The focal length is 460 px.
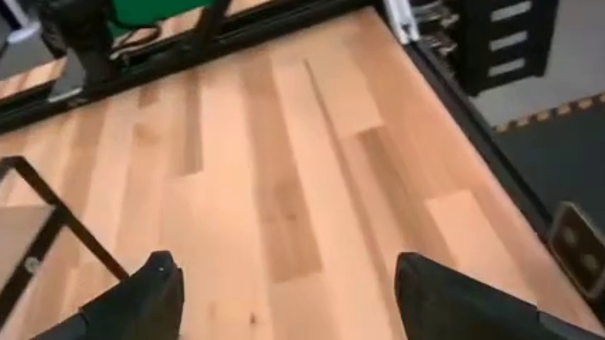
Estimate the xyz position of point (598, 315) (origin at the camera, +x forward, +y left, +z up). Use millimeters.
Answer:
(271, -164, -82)

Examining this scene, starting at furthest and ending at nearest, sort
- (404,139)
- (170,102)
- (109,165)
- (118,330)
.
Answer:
1. (170,102)
2. (109,165)
3. (404,139)
4. (118,330)

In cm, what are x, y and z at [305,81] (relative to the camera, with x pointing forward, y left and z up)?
(51.8, -0.1, 9.7)

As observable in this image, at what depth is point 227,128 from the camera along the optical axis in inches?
19.21

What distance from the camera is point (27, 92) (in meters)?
0.64

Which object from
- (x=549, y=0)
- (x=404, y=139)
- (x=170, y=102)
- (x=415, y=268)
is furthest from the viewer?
(x=549, y=0)

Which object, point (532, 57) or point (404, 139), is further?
point (532, 57)

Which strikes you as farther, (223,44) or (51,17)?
(223,44)

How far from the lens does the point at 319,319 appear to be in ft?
1.00

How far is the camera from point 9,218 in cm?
22.0

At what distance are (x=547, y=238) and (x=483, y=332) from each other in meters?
0.27

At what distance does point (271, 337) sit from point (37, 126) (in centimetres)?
48.3

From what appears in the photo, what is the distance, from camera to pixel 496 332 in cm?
7.2

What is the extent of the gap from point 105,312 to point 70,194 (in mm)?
456

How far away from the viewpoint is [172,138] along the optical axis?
50.0cm

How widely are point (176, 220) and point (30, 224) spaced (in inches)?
7.62

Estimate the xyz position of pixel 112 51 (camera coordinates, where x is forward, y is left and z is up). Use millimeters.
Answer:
(601, 257, 160)

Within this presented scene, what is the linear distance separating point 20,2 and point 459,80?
3970 mm

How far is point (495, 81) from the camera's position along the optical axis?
27.61 inches

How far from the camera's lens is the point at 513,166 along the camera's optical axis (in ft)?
1.20

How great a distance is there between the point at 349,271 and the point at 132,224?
21.2cm

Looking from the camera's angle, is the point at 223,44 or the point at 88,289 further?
the point at 223,44

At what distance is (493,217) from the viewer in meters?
0.34
